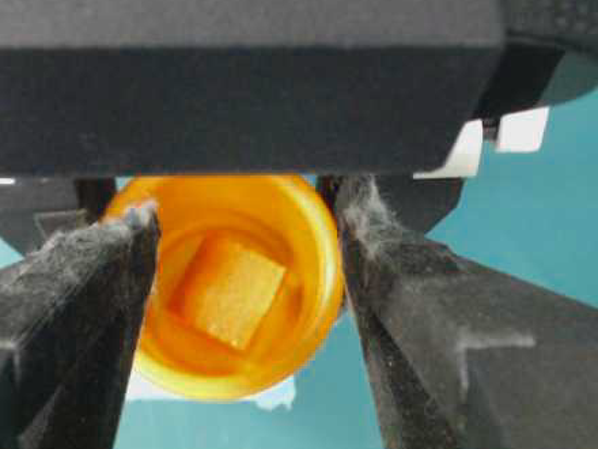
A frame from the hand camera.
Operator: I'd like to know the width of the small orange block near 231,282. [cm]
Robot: 2.2 cm
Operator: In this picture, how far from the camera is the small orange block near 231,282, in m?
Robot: 0.220 m
